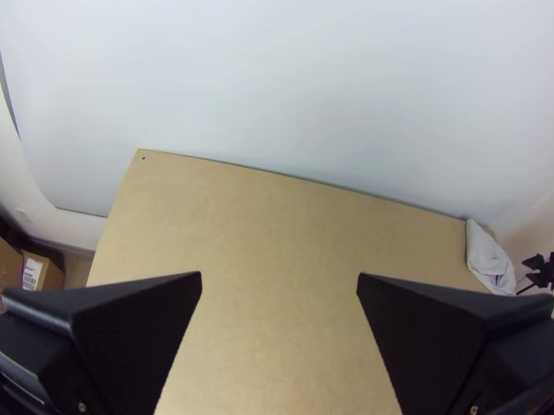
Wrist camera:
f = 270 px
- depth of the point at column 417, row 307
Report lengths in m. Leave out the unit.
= 0.064
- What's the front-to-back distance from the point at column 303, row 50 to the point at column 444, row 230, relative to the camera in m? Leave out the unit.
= 0.306
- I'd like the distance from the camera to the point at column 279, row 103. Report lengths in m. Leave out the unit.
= 0.466
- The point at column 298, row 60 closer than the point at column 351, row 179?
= Yes.
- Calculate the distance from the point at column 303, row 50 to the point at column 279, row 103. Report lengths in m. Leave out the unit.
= 0.116
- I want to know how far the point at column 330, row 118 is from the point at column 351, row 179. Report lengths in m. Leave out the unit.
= 0.201
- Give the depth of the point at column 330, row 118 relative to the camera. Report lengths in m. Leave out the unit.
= 0.497
